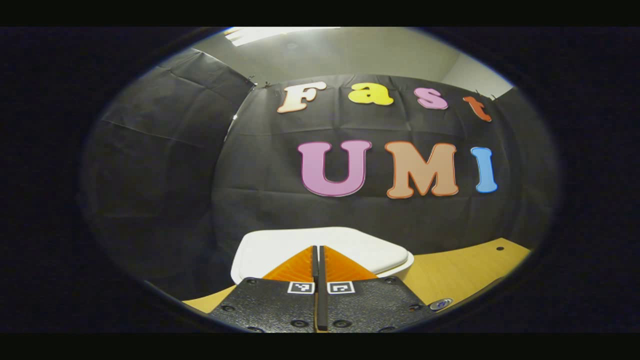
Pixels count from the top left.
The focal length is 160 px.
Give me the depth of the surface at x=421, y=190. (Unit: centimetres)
54.6
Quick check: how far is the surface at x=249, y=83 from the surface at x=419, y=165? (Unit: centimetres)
116.2
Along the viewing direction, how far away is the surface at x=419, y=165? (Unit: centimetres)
54.5
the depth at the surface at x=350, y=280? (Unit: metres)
0.083
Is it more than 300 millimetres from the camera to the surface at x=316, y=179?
yes
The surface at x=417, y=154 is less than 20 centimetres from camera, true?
no
